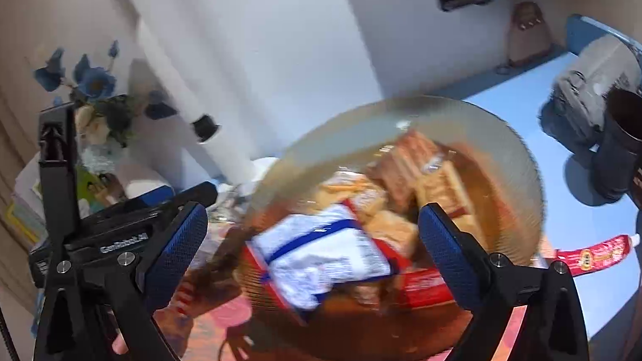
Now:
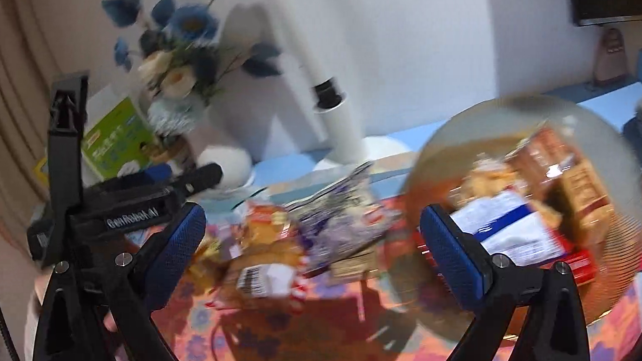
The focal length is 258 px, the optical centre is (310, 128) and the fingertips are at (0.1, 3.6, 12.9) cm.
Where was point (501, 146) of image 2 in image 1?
[369, 155]
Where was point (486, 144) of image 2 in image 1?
[353, 154]
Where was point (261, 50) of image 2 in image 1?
[156, 95]
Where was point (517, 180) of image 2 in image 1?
[368, 190]
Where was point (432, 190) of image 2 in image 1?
[287, 204]
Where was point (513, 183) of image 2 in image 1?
[356, 195]
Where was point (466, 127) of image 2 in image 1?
[327, 139]
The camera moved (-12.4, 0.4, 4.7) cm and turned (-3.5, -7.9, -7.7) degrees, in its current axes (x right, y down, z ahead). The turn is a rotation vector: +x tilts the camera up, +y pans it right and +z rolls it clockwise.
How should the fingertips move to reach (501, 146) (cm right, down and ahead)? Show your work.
In image 1: (369, 155)
Lens distortion: too large to triangulate
Estimated depth ≈ 24.7 cm
Right of the camera ≈ 23.1 cm
Down from the camera ≈ 2.2 cm
From the fingertips = (right, down, depth) - fingertips = (23.1, 2.2, 24.7) - (0.1, 3.6, 12.9) = (23.0, -1.4, 11.8) cm
Would the fingertips close on that exact spot? no
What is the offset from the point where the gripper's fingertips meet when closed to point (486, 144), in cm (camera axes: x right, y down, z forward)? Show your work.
In image 1: (353, 154)
Lens distortion: too large to triangulate
Estimated depth ≈ 25.3 cm
Right of the camera ≈ 20.9 cm
Down from the camera ≈ 1.9 cm
From the fingertips = (right, down, depth) - fingertips = (20.9, 1.9, 25.3) - (0.1, 3.6, 12.9) = (20.8, -1.7, 12.4) cm
Would the fingertips close on that exact spot? no
